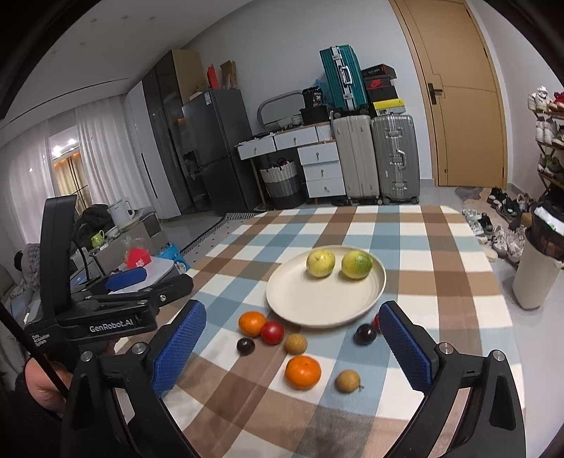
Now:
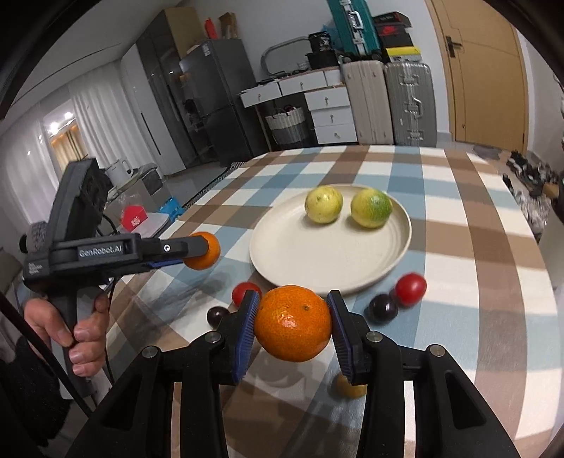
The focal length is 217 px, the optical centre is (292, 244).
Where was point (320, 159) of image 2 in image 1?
[315, 220]
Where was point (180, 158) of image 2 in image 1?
[176, 203]
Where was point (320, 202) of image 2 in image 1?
[318, 261]
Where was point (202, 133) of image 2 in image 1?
[199, 181]
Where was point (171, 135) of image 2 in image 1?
[169, 180]
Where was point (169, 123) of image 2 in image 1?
[168, 168]
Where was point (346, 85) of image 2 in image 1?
[336, 140]
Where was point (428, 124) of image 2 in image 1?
[411, 174]
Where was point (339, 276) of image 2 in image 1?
[334, 314]
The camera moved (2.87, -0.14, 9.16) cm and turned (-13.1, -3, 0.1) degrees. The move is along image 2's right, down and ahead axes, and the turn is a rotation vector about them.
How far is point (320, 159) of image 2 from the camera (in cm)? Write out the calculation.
In image 1: (315, 220)
Lens distortion: small
Corrected for the turn = (315, 220) rotated by (13.1, 3, -0.1) degrees = (328, 167)
Disparity in x = 328 - 320 = 8 px, too small to triangulate
Estimated depth ≈ 50.1 cm
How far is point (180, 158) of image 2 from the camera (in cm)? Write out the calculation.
In image 1: (176, 203)
Lens distortion: too large to triangulate
Estimated depth ≈ 269.3 cm
